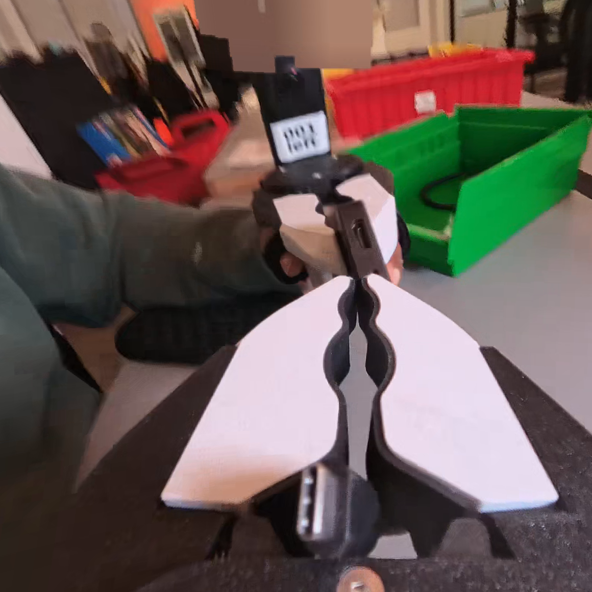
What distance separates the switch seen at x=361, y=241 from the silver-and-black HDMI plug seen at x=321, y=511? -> Roughly 139 mm.
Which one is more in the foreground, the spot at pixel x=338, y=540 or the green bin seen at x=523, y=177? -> The spot at pixel x=338, y=540 is closer to the camera.
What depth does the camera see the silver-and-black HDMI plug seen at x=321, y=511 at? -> 66 mm, roughly.
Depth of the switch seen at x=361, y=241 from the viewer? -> The depth is 188 mm.
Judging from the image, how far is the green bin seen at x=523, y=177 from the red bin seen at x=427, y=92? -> 505 mm or so.
